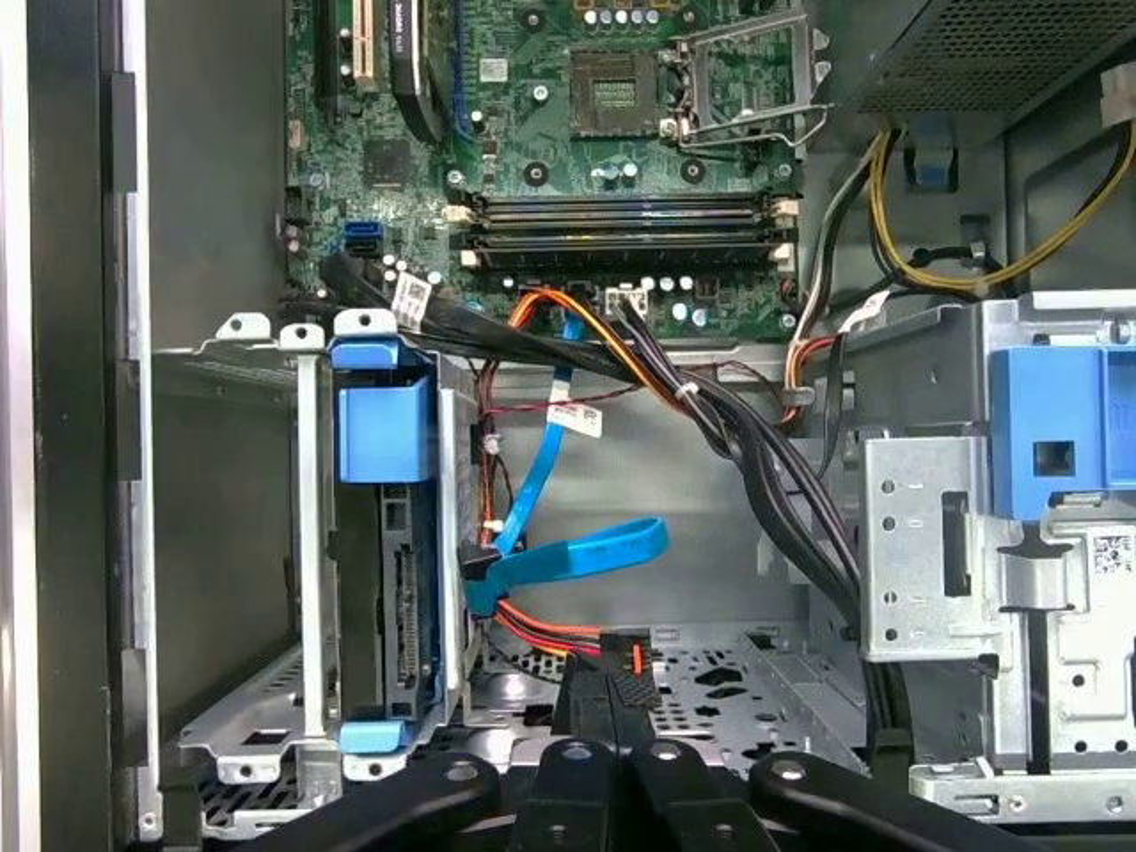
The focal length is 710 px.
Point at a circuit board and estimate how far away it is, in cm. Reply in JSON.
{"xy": [558, 80], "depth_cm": 33.6}
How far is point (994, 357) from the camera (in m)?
0.19
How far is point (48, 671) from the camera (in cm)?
17.8
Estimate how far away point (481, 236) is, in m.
0.33
